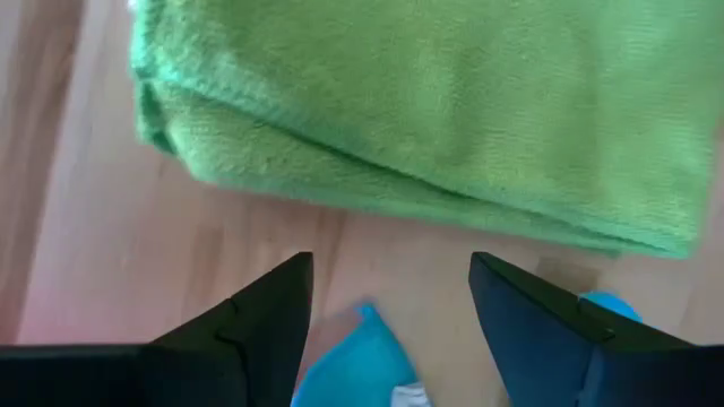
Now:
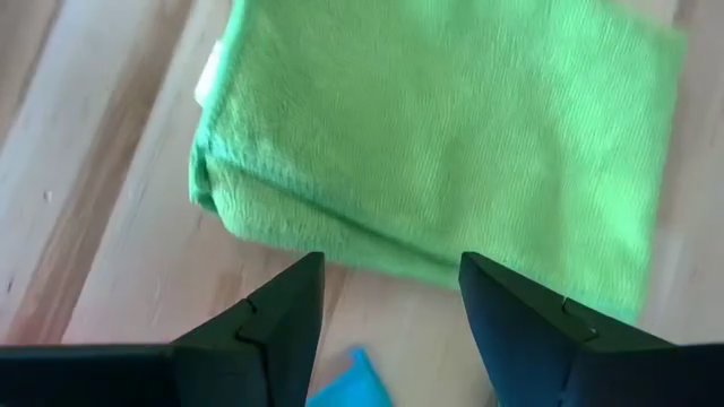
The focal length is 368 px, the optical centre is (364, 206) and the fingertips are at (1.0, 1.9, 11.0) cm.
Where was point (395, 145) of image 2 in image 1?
[395, 58]
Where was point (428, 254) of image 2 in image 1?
[443, 190]
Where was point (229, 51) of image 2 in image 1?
out of view
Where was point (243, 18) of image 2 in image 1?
out of view
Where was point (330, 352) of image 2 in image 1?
[333, 310]
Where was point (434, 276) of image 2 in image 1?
[452, 214]
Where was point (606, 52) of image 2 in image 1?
out of view
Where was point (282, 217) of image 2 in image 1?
[260, 155]
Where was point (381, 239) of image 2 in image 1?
[385, 172]
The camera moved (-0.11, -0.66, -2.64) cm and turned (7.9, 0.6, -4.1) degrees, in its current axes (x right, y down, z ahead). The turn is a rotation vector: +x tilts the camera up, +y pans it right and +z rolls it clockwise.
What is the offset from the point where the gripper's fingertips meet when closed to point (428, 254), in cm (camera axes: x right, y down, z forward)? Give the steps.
In image 1: (443, 190)
Lens distortion: small
Corrected for the turn = (443, 190) rotated by (-7.9, -0.6, 4.1) degrees = (438, 246)
Disparity in x = 438 - 428 = 10 px
Pixels from centre = 438 - 364 = 74 px
Depth = (focal length · move right - pixels from centre · move ahead) / disparity = (368 · (-0.11) - 74 · (-2.64)) / 10 = (-40.48 - (-195.36)) / 10 = 154.88 / 10 = 15.5 cm
Right of the camera = (x - centre x) · depth / focal length = (428 - 364) · 15.5 / 368 = 2.7 cm
Down from the camera = (y - centre y) · depth / focal length = (254 - 206) · 15.5 / 368 = 2.0 cm
From the fingertips = (right, down, depth) - fingertips = (2.7, 2.0, 15.5) - (1.0, 1.9, 11.0) = (1.7, 0.1, 4.5) cm
Would closing now pinch that exact spot? no
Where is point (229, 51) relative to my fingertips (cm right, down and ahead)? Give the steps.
In image 1: out of view, so can't triangulate
Depth by eye ≈ 12.8 cm
Right of the camera ≈ -4.8 cm
Down from the camera ≈ -5.5 cm
From the fingertips = (right, down, depth) - fingertips = (-4.8, -5.5, 12.8) - (1.0, 1.9, 11.0) = (-5.8, -7.4, 1.8) cm
Would closing now pinch that exact spot? no
